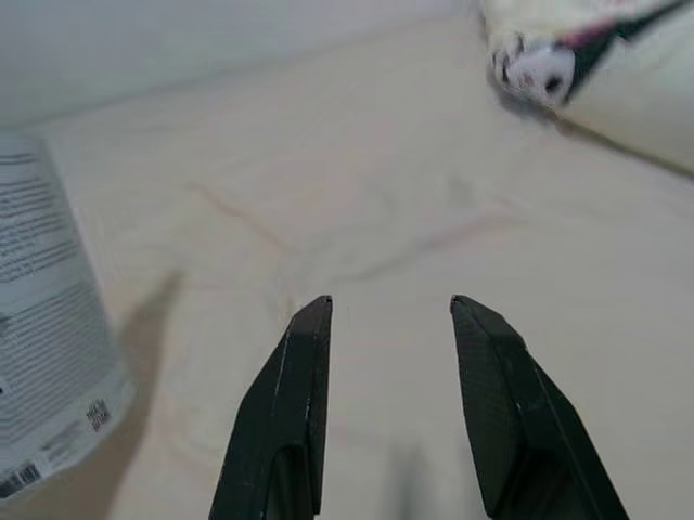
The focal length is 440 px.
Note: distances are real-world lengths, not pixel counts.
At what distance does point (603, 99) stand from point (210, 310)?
1.196 feet

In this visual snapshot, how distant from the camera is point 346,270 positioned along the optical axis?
36.0cm

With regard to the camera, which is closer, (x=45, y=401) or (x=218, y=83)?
(x=45, y=401)

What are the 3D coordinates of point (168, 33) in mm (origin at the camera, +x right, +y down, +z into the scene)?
(-348, -440, 861)

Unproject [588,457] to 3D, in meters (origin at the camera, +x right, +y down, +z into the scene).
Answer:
(0.036, 0.030, 0.065)

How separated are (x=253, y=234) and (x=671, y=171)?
35.4 cm

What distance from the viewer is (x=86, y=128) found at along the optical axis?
886mm

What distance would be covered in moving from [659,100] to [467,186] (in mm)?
147

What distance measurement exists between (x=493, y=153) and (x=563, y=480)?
0.38m

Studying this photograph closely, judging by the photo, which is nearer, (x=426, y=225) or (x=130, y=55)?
(x=426, y=225)

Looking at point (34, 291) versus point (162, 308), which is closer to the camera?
point (34, 291)

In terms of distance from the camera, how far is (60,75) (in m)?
0.94

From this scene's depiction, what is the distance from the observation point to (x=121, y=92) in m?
0.95

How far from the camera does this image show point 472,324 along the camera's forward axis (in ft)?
0.31

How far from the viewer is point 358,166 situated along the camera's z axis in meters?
0.47

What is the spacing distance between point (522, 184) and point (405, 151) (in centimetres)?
13.7

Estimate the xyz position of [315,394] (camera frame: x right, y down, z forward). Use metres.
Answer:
(-0.005, 0.024, 0.076)

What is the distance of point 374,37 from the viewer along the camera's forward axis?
2.616 feet

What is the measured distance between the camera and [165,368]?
0.34 metres

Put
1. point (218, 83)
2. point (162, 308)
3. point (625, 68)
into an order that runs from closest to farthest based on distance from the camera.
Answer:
point (625, 68) → point (162, 308) → point (218, 83)

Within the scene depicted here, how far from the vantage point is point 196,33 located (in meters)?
0.86

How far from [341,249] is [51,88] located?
0.94 m

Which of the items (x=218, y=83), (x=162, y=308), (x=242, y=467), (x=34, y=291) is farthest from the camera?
(x=218, y=83)
